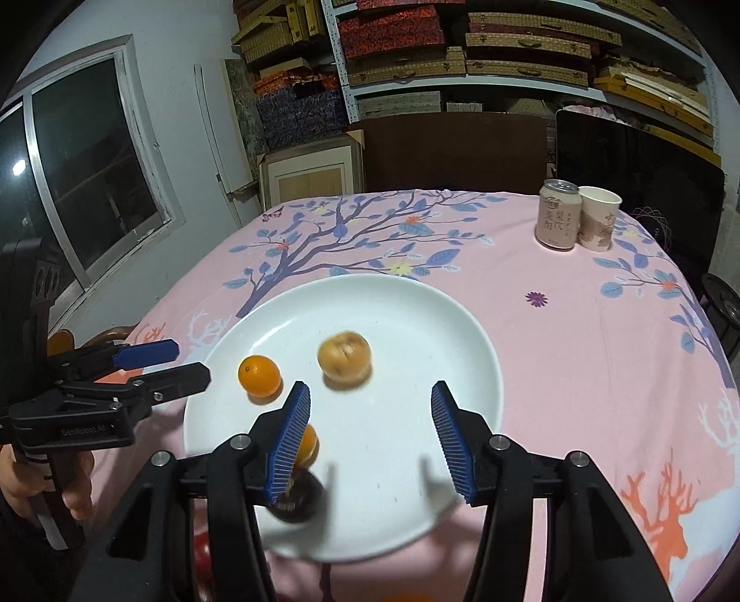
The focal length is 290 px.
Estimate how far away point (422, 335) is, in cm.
25.2
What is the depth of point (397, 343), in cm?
25.6
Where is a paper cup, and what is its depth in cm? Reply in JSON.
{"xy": [600, 208], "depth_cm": 27.4}
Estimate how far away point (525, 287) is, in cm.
29.2
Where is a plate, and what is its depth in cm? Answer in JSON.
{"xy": [381, 469], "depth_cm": 17.4}
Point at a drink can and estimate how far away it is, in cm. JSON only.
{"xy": [558, 216], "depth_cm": 30.5}
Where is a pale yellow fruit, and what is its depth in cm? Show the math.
Pixel: (345, 360)
Opposite edges: (317, 357), (371, 357)
Apparent span = 371 − 317 = 54 px
True span ≈ 4.2 cm
Depth = focal length × true span / apparent span = 290 × 4.2 / 54 = 22.6 cm
